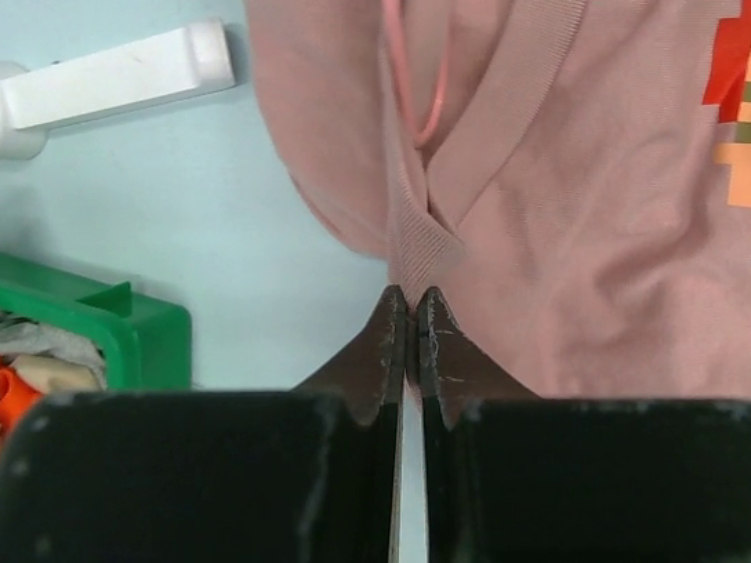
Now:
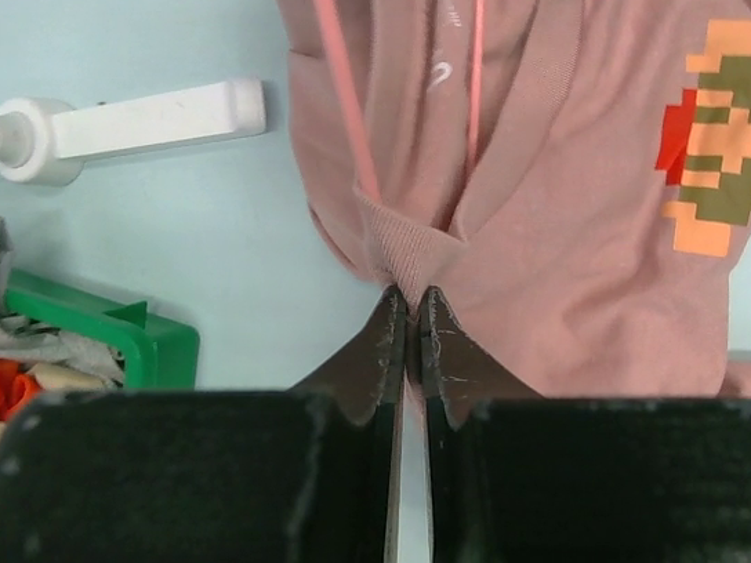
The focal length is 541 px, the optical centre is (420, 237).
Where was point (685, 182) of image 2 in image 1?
[743, 118]
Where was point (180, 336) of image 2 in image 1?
[167, 319]
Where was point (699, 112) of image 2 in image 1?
out of view
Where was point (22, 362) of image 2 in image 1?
[3, 355]
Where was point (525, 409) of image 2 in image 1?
on the gripper
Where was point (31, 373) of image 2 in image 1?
[13, 366]
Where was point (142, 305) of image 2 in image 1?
[126, 286]
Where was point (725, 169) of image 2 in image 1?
out of view
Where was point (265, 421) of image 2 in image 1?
on the gripper
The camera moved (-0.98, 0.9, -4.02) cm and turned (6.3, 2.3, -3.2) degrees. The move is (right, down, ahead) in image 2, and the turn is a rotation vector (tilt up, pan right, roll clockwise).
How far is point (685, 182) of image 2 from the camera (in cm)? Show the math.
In image 1: (743, 118)
Lens distortion: small
Corrected for the turn = (743, 118) rotated by (-6.3, -2.3, 3.2) degrees = (714, 198)
Shift in x = 714 - 685 = 29 px
Pixels from centre = 714 - 420 = 294 px
Depth = (focal length * move right - pixels from centre * move ahead) / shift = (541 * (-0.98) - 294 * (-4.02)) / 29 = (-530.18 - (-1181.88)) / 29 = 651.7 / 29 = 22.5 cm
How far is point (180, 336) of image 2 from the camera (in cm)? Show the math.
In image 1: (167, 319)
Lens distortion: small
Corrected for the turn = (167, 319) rotated by (-6.3, -2.3, 3.2) degrees = (128, 368)
Shift in x = 128 - 180 = -52 px
Pixels from centre = 128 - 420 = -292 px
Depth = (focal length * move right - pixels from centre * move ahead) / shift = (541 * (-0.98) - (-292) * (-4.02)) / (-52) = (-530.18 - 1173.84) / (-52) = -1704.02 / (-52) = 32.8 cm
